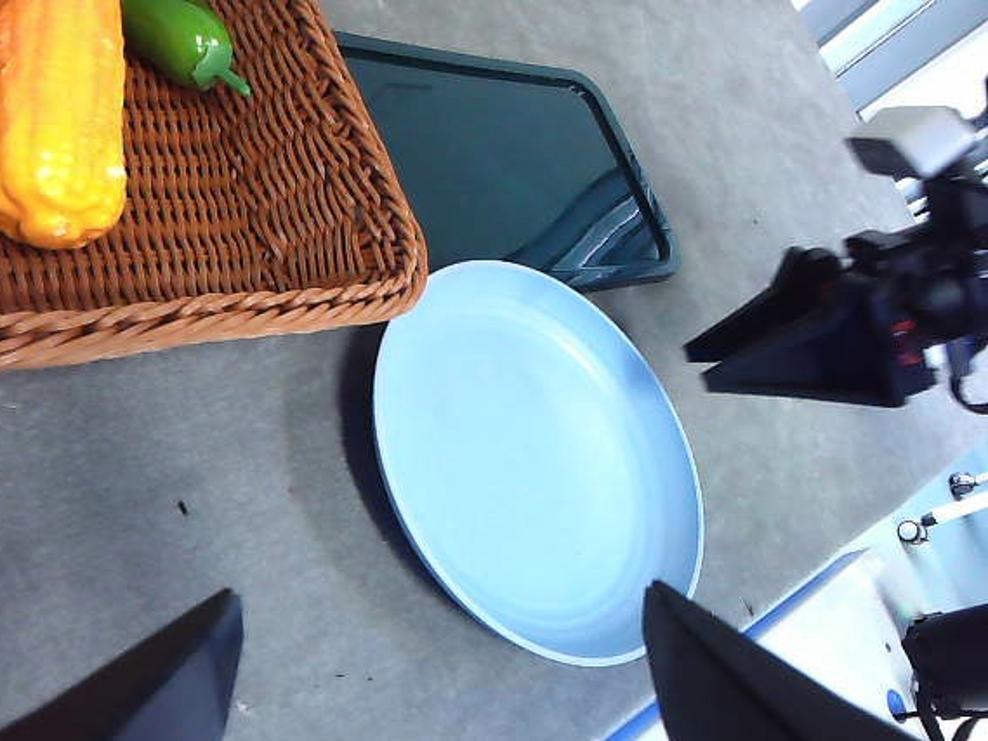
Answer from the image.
In the photo, the corn @ x=47, y=108 is found to the left of the gripper.
In the photo, the brown wicker basket @ x=242, y=209 is found to the left of the gripper.
In the photo, the plate @ x=537, y=460 is found to the right of the gripper.
Along the gripper's pointing direction, the brown wicker basket @ x=242, y=209 lies ahead of the fingertips by 248 mm.
